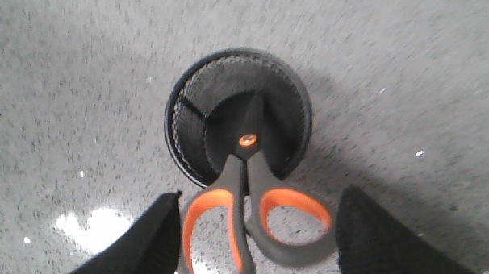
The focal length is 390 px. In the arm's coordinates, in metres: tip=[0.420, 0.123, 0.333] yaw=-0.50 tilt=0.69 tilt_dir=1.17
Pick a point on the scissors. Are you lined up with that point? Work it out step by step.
Scissors: pixel (246, 170)
Spot straight below the gripper: (274, 226)
Error right in the picture ≈ -0.016 m
Error up in the picture ≈ 0.031 m
Picture right, in the arm's axes = (cos(yaw), sin(yaw)) = (cos(-0.50), sin(-0.50)) = (0.878, -0.479)
Picture up, in the arm's axes = (-sin(yaw), cos(yaw)) = (0.479, 0.878)
Move = error right × picture right + error up × picture up = -0.016 × (0.878, -0.479) + 0.031 × (0.479, 0.878) = (0.001, 0.035) m
New position = tip + move = (0.420, 0.123) + (0.001, 0.035) = (0.421, 0.158) m
Length of the move = √(0.001² + 0.035²) = 0.035 m
Lined up (within 0.02 m)? 0.035 ≥ 0.02, so no
